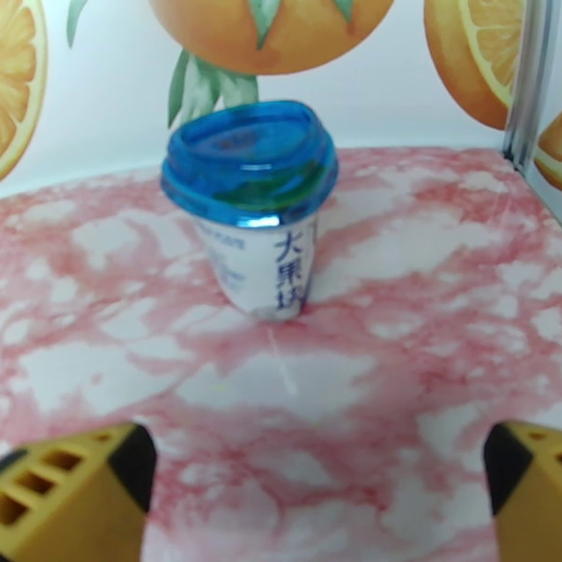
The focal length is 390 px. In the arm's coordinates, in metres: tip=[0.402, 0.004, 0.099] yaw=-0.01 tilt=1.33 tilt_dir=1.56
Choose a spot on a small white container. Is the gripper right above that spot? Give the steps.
Small white container: at (264, 259)
Spot straight below the gripper: (329, 519)
Error right in the picture ≈ -0.031 m
Error up in the picture ≈ 0.111 m
Picture right, in the arm's axes = (cos(yaw), sin(yaw)) = (cos(-0.01), sin(-0.01)) = (1.000, -0.010)
Picture up, in the arm's axes = (-sin(yaw), cos(yaw)) = (0.010, 1.000)
Move = error right × picture right + error up × picture up = -0.031 × (1.000, -0.010) + 0.111 × (0.010, 1.000) = (-0.030, 0.111) m
Target = tip + move = (0.402, 0.004) + (-0.030, 0.111) = (0.372, 0.115) m
Length of the move = √((-0.030)² + 0.111²) = 0.115 m
Lined up (within 0.02 m)? 0.115 ≥ 0.02, so no
